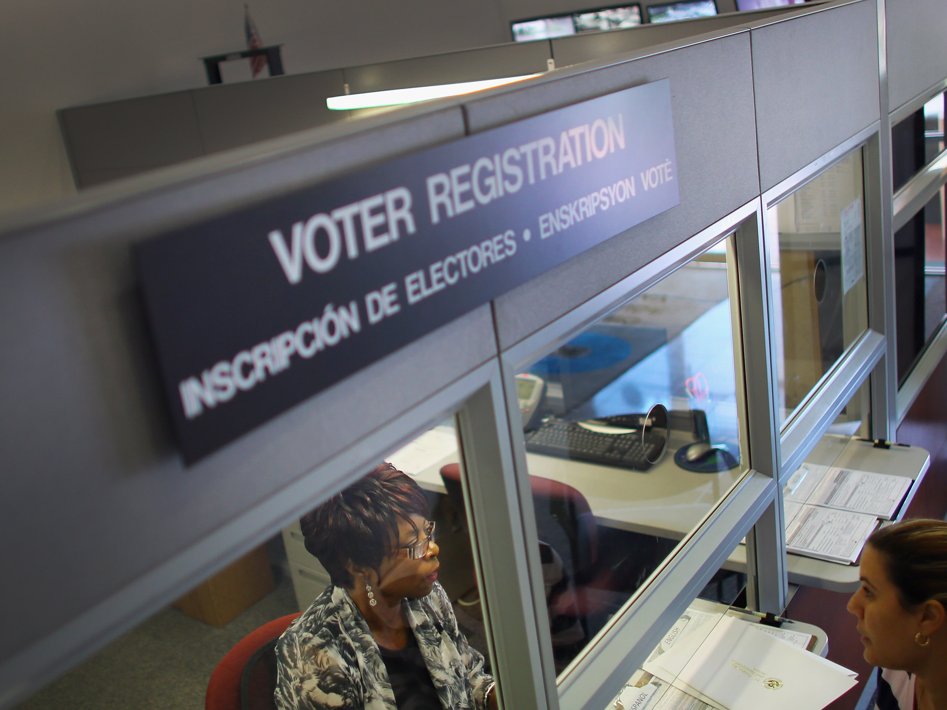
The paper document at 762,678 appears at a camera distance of 2.22 m.
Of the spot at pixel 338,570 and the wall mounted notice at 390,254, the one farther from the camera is the spot at pixel 338,570.
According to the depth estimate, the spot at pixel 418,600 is 1.71 m from the camera.
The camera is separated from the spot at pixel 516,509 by 1.60 m.
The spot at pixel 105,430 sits 1.17 m from the camera.
